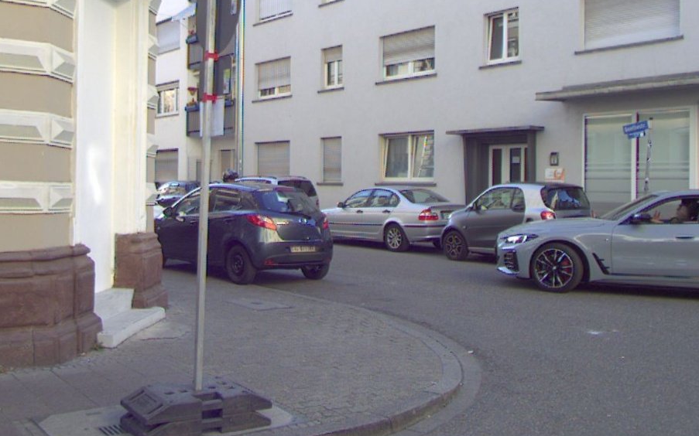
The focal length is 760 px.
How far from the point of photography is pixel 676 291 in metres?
11.3

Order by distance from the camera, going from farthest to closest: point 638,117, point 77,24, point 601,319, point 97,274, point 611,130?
point 611,130, point 638,117, point 601,319, point 97,274, point 77,24

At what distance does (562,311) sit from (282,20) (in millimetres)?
18934

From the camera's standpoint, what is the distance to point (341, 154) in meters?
24.0

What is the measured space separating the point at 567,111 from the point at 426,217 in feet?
13.7

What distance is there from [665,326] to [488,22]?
1392cm

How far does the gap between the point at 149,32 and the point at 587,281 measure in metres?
7.33

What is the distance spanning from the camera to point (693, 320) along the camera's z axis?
9.02 m

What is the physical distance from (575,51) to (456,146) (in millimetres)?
3926

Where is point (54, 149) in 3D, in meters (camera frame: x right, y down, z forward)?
(-2.49, -0.55, 6.16)

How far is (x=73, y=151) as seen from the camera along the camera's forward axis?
6.45 m

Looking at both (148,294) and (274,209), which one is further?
(274,209)

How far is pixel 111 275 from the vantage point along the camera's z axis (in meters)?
7.98

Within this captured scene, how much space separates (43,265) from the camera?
5.86 metres

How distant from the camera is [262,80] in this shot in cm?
2730

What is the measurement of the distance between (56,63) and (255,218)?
5.24 metres

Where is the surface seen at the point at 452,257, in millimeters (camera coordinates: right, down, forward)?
(1901, 701, 15091)

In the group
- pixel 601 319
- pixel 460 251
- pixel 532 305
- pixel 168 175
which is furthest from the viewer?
pixel 168 175

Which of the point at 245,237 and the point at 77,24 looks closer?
the point at 77,24

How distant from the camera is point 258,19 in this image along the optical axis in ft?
88.6

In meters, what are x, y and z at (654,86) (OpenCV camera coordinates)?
(6.21, -2.64, 16.71)

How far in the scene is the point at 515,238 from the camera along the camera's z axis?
37.4 ft

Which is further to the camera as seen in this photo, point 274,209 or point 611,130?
point 611,130
